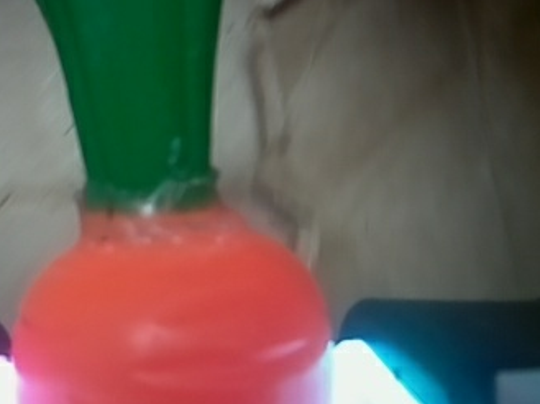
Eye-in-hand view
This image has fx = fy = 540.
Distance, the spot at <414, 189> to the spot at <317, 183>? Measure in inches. Approximately 0.9 in
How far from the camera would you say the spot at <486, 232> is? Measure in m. Approximately 0.135 m
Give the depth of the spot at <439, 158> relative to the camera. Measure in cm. Approximately 13.1 cm
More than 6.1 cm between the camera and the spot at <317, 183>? Yes
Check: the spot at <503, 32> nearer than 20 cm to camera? Yes
